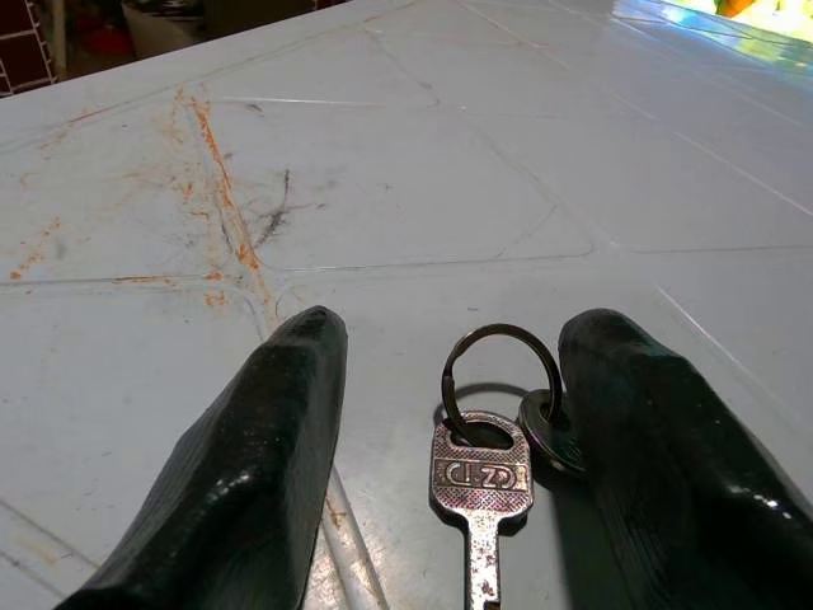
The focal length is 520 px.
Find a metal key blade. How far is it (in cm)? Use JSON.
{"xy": [480, 483], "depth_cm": 9.4}
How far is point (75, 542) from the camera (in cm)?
8.1
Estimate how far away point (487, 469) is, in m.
0.10
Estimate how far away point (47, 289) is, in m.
0.12
